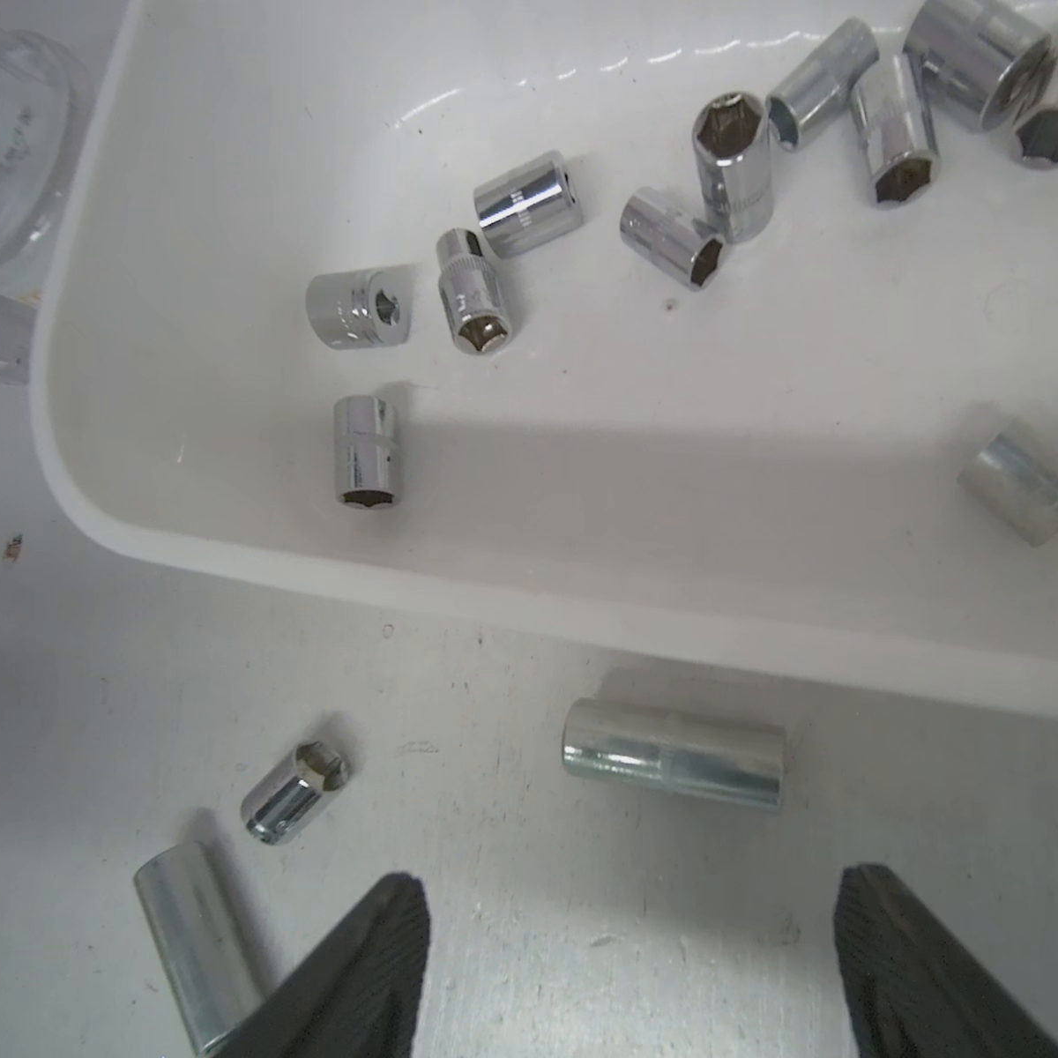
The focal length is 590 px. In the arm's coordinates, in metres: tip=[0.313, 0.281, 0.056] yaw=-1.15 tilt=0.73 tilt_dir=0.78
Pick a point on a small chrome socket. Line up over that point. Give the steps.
Small chrome socket: pixel (812, 97)
Where the gripper would land: (658, 830)
Error right in the picture ≈ 0.043 m
Error up in the picture ≈ 0.160 m
Picture right, in the arm's axes = (cos(yaw), sin(yaw)) = (cos(-1.15), sin(-1.15)) = (0.408, -0.913)
Picture up, in the arm's axes = (-sin(yaw), cos(yaw)) = (0.913, 0.408)
Move = error right × picture right + error up × picture up = 0.043 × (0.408, -0.913) + 0.160 × (0.913, 0.408) = (0.164, 0.026) m
New position = tip + move = (0.313, 0.281) + (0.164, 0.026) = (0.477, 0.307) m
Length of the move = √(0.164² + 0.026²) = 0.166 m
Already lined up (within 0.02 m)? 0.166 ≥ 0.02, so no
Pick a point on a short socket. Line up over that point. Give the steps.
Short socket: pixel (730, 130)
Where the gripper would land: (658, 830)
Error right in the picture ≈ 0.024 m
Error up in the picture ≈ 0.147 m
Picture right, in the arm's axes = (cos(yaw), sin(yaw)) = (cos(-1.15), sin(-1.15)) = (0.408, -0.913)
Picture up, in the arm's axes = (-sin(yaw), cos(yaw)) = (0.913, 0.408)
Move = error right × picture right + error up × picture up = 0.024 × (0.408, -0.913) + 0.147 × (0.913, 0.408) = (0.144, 0.038) m
New position = tip + move = (0.313, 0.281) + (0.144, 0.038) = (0.457, 0.319) m
Length of the move = √(0.144² + 0.038²) = 0.149 m
Already lined up (within 0.02 m)? 0.149 ≥ 0.02, so no
